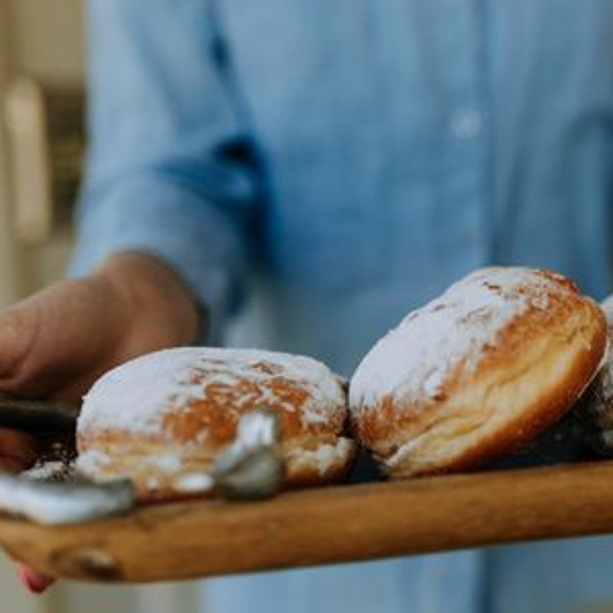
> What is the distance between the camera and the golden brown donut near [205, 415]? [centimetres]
57.8 centimetres.
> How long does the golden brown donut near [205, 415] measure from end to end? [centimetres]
9.0 centimetres.
